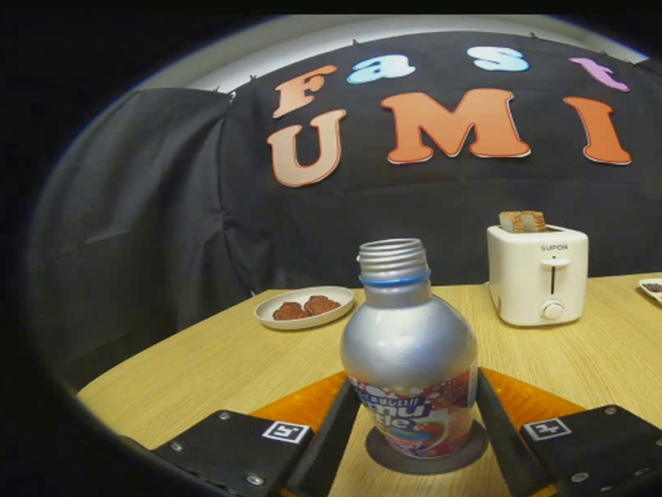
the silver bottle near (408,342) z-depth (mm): 98
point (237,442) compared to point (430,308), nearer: point (237,442)
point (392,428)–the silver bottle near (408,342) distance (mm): 62
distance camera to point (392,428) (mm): 106
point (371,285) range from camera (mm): 111
